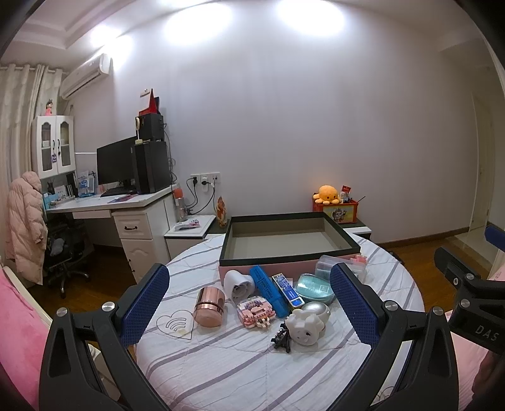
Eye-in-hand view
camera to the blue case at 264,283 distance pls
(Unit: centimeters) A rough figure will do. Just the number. 31
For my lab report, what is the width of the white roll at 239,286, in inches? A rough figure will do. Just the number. 2
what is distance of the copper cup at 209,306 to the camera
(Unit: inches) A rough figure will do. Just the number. 10
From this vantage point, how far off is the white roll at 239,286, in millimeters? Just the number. 303
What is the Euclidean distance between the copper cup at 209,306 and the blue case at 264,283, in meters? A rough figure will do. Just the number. 0.10
